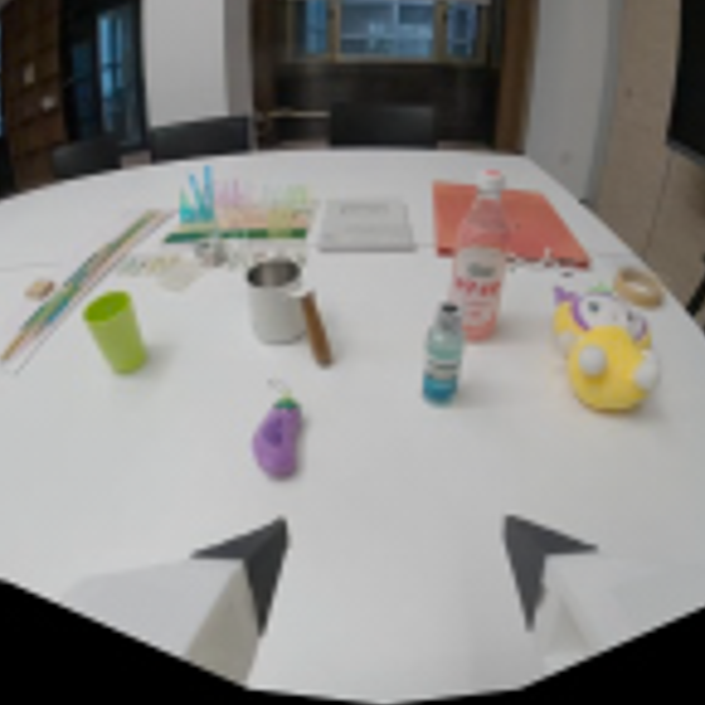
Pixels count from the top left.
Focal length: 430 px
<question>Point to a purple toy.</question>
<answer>x=274, y=435</answer>
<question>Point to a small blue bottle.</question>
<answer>x=440, y=352</answer>
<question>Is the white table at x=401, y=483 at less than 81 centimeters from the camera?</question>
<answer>yes</answer>
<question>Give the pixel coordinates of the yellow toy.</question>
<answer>x=610, y=362</answer>
